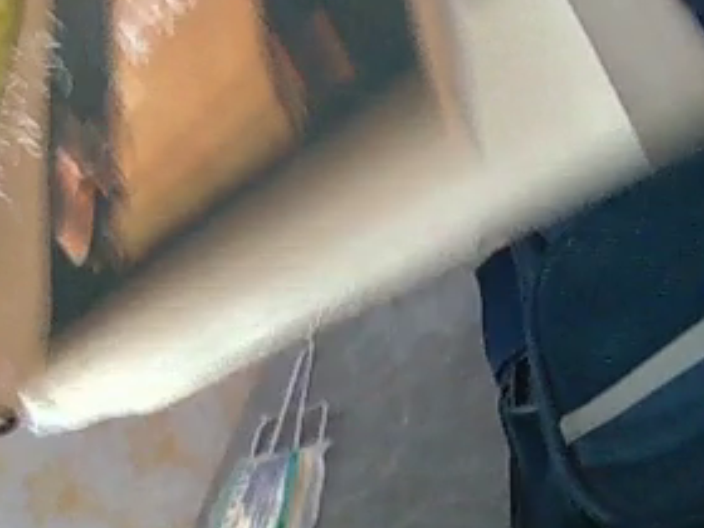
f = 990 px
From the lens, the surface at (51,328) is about 8.9 inches away.
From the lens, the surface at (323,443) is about 26.1 inches away.
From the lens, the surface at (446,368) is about 23.5 inches away.
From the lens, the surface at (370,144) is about 5.8 inches away.
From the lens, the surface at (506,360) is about 18.3 inches away.
